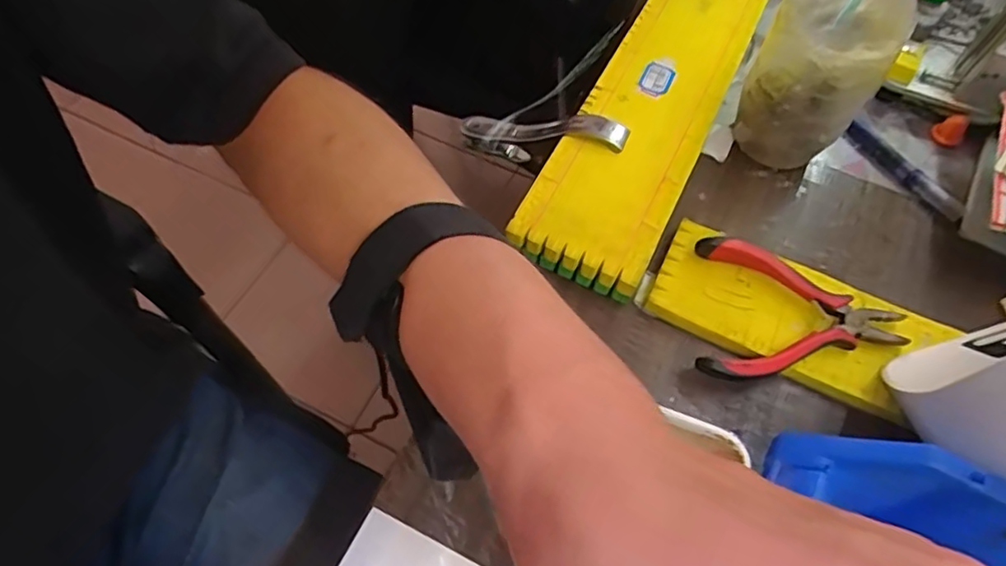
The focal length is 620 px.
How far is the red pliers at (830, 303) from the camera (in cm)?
33.2
